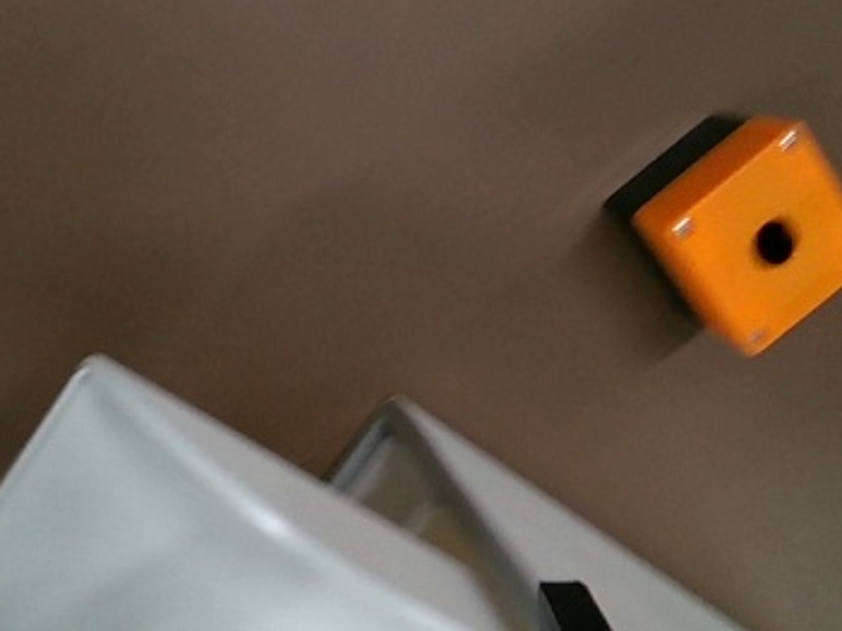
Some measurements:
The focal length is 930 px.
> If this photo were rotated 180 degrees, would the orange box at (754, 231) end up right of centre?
no
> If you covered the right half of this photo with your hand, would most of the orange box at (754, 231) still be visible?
no
